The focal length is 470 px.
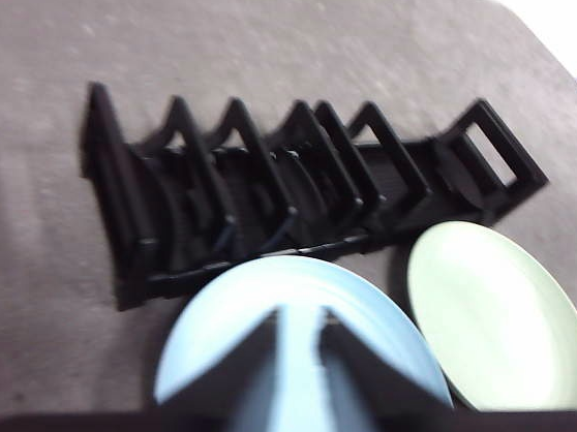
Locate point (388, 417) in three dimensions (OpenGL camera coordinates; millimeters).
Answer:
(15, -30, -68)

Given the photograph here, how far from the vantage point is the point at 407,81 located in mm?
624

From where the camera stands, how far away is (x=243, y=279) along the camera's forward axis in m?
0.33

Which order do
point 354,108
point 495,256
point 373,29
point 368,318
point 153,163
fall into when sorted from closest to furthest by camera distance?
1. point 153,163
2. point 368,318
3. point 495,256
4. point 354,108
5. point 373,29

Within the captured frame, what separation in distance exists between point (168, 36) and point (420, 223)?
30.9 centimetres

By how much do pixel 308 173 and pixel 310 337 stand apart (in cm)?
13.3

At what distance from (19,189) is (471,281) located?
1.251ft

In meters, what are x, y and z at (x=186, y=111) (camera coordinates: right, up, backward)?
(-0.069, 0.071, -0.322)

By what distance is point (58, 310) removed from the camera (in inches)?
11.21

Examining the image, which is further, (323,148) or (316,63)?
(316,63)

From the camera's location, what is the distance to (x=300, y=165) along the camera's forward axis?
1.287ft

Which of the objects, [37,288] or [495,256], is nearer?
[37,288]

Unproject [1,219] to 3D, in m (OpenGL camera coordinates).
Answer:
(-0.181, -0.002, -0.304)

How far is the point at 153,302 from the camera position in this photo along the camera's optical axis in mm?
313

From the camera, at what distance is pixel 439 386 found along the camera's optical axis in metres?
0.33

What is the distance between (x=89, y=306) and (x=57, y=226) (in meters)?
0.06

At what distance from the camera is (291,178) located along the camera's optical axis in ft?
1.28

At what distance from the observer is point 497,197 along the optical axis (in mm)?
479

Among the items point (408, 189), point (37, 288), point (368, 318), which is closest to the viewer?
point (37, 288)

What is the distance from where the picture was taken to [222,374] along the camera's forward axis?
9.1 centimetres

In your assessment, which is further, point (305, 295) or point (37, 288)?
point (305, 295)

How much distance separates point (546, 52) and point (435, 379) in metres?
0.83

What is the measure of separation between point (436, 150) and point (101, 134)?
355mm
